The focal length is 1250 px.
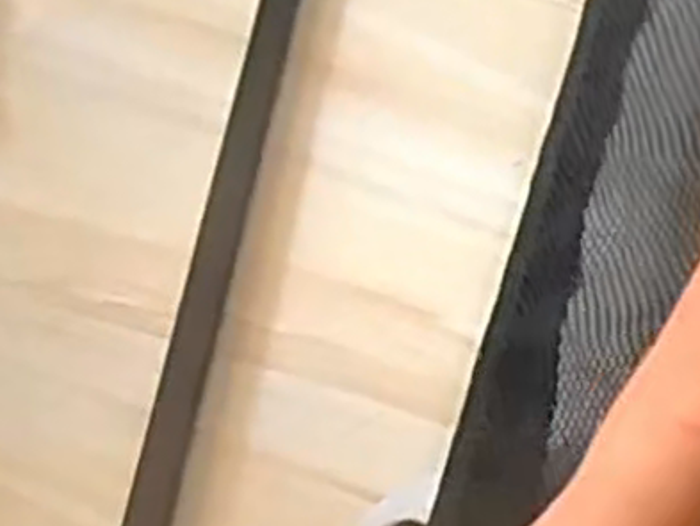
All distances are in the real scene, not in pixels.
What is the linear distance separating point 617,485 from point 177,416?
32.7 centimetres

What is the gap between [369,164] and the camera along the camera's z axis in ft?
2.145

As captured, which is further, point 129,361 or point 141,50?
point 141,50

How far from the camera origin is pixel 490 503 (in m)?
0.495

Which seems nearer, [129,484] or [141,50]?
[129,484]

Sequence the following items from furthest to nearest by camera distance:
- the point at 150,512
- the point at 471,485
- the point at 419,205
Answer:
the point at 419,205 > the point at 150,512 > the point at 471,485

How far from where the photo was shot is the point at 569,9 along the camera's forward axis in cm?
68.6

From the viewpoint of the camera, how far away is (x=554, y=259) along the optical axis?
0.541 m

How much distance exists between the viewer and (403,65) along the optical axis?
674mm

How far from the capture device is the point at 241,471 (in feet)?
1.951

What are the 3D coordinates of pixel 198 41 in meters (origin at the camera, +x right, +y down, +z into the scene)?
(-0.083, -0.121, 0.676)

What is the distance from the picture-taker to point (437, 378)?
2.005 feet

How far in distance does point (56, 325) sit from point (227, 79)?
160 millimetres

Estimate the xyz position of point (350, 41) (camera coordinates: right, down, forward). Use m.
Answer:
(0.000, -0.120, 0.675)

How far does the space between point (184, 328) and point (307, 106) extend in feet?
0.451

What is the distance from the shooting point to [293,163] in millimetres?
651

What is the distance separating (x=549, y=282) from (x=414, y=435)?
0.360 ft

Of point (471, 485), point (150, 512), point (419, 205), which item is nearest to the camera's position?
point (471, 485)

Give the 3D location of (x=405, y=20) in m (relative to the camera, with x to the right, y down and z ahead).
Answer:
(0.030, -0.133, 0.683)

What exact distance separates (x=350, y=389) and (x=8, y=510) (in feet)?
0.559

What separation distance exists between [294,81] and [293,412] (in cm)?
17.9

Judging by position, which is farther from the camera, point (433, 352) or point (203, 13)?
point (203, 13)

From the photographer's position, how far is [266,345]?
0.617 metres
